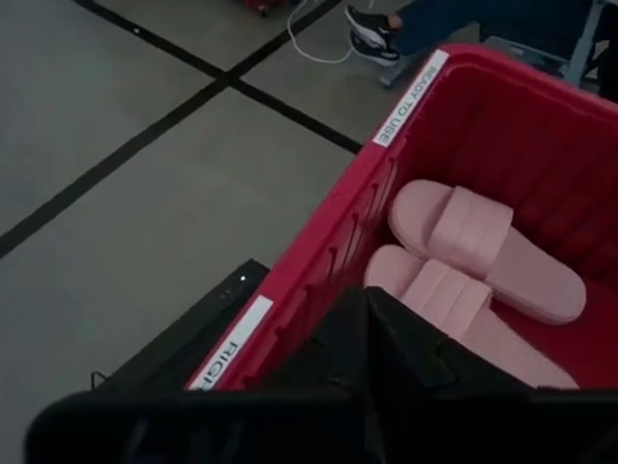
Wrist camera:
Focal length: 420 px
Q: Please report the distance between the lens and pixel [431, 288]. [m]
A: 0.417 meters
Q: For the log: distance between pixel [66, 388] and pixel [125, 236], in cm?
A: 51.9 centimeters
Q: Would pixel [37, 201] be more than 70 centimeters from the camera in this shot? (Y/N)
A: Y
